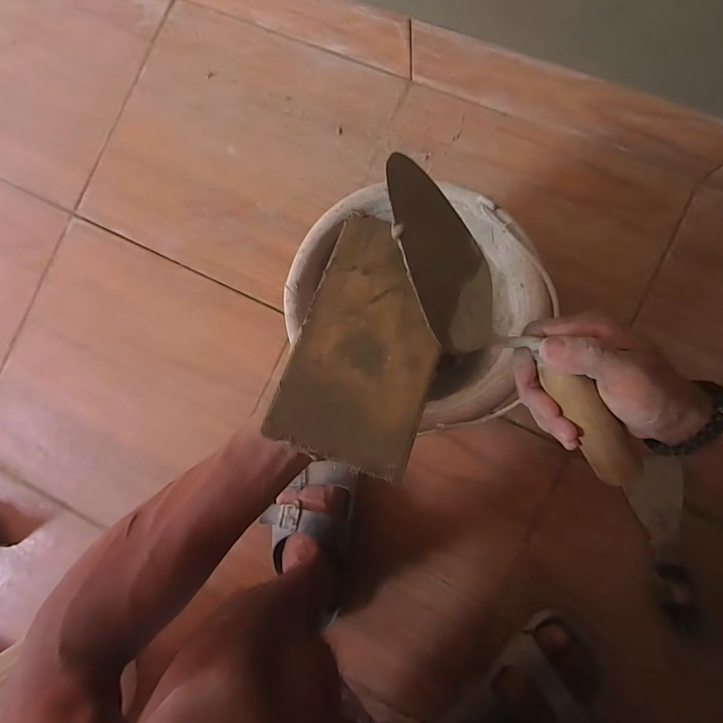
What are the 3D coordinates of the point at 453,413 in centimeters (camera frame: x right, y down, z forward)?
(8.7, 4.9, 39.9)

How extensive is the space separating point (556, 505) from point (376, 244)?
0.424m

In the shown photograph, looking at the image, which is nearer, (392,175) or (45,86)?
(392,175)

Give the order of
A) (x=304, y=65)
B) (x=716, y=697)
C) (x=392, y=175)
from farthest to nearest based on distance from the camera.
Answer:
(x=304, y=65), (x=716, y=697), (x=392, y=175)

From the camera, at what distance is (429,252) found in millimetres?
260

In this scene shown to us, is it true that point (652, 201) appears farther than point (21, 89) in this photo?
No

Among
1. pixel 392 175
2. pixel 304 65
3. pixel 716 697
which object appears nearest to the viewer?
pixel 392 175

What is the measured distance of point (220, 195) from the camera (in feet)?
1.970

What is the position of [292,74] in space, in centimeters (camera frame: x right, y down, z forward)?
(-9.9, -41.3, 59.3)

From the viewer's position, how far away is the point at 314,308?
0.258m

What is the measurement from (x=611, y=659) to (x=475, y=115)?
69.2 centimetres

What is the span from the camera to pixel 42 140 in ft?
2.077

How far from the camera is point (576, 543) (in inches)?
20.35

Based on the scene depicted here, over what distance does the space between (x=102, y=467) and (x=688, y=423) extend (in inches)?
26.81

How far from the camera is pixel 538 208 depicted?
1.848ft

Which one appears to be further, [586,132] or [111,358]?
[111,358]

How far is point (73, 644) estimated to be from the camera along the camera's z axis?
0.259 m

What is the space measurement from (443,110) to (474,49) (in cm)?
9.6

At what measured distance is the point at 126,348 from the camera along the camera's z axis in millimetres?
611

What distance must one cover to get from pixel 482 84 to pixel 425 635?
701 mm

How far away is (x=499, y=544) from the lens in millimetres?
535

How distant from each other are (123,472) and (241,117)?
1.777 ft

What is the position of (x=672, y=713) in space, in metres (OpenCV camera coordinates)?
(0.332, 0.376, 0.453)
